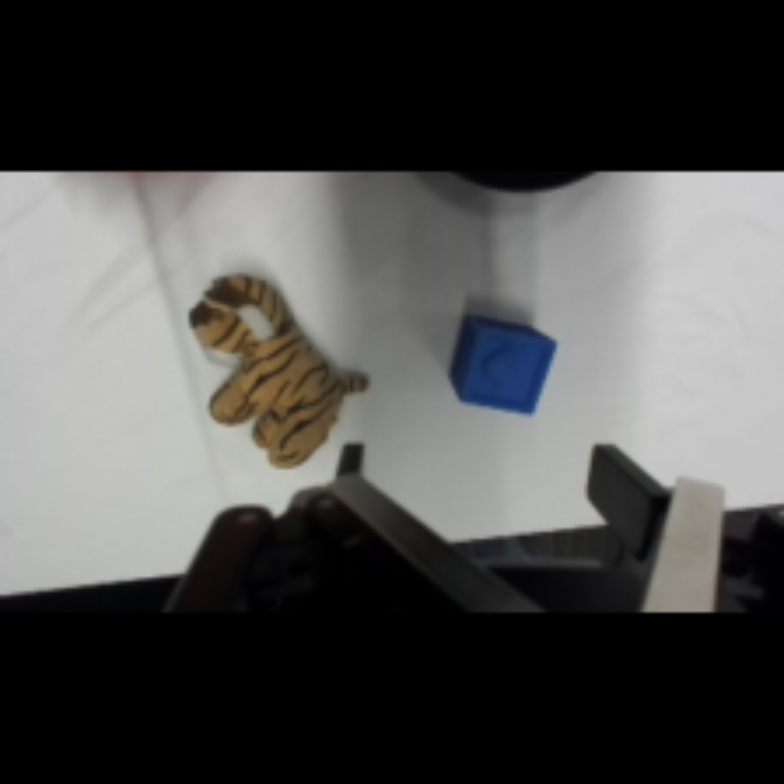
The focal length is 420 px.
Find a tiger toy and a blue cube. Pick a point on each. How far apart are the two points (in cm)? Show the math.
Tiger toy: pixel (271, 376), depth ≈ 28.5 cm
Blue cube: pixel (502, 362), depth ≈ 28.6 cm
Difference in the image plane ≈ 15.6 cm
Depth difference = 28.6 - 28.5 = 0.1 cm
Straight-line distance = sqrt(difference in the image plane^2 + depth difference^2) = sqrt(15.6^2 + 0.1^2) = 15.6 cm
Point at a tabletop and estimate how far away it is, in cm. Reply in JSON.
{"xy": [106, 439], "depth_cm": 35.0}
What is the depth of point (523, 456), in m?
0.37
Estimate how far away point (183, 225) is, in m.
0.30
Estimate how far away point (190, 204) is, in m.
0.30
